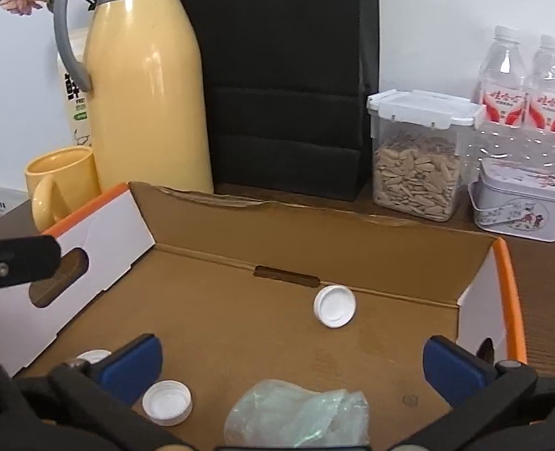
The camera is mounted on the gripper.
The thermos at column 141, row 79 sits 370 mm from the camera.
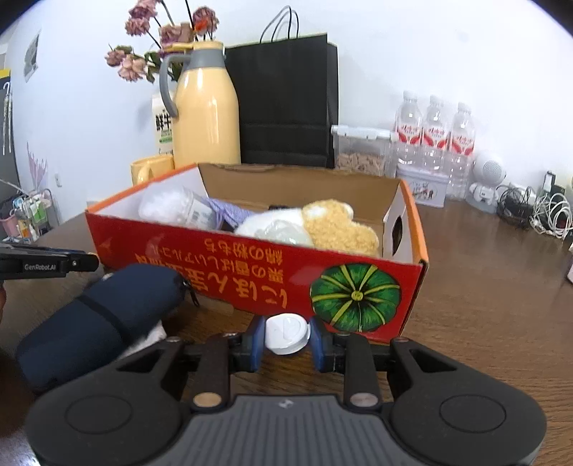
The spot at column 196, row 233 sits 181 mm from the camera.
